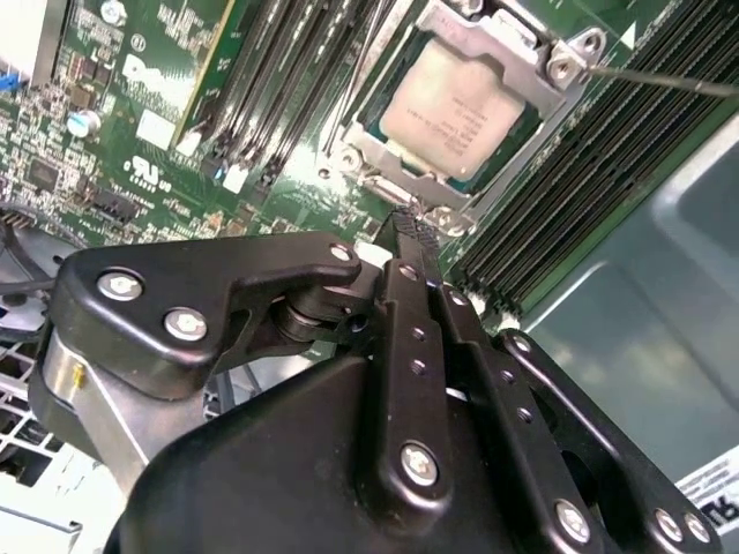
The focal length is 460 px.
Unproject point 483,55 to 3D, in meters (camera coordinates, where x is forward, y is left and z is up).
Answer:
(0.158, -0.040, 0.076)

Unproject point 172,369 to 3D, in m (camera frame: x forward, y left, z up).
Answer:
(0.066, 0.028, -0.014)

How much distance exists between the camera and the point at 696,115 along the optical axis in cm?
17.0

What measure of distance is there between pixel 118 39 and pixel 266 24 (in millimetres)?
57

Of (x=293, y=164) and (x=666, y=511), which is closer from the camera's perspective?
(x=666, y=511)

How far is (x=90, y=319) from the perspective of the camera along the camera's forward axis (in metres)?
0.065

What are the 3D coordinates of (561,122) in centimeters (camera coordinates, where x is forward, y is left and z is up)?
(17.5, -7.5, 5.8)

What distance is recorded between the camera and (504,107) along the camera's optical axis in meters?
0.167

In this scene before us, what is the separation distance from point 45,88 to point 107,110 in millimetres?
24

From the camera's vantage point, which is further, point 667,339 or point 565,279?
point 565,279

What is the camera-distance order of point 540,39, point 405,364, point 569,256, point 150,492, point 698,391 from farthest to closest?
point 569,256
point 540,39
point 698,391
point 405,364
point 150,492

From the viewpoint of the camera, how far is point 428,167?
0.594 ft

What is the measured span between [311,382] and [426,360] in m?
0.022

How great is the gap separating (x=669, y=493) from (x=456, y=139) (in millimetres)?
129

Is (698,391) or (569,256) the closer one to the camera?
(698,391)

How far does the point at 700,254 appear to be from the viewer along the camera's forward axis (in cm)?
16.0

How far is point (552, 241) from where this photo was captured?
201 mm

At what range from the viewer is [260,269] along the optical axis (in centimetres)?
9.2

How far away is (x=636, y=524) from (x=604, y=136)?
145mm

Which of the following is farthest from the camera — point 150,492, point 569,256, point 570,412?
point 569,256

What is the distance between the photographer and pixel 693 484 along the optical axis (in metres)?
0.126

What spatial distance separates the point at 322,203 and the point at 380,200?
0.082ft

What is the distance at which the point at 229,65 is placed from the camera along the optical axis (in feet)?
0.522
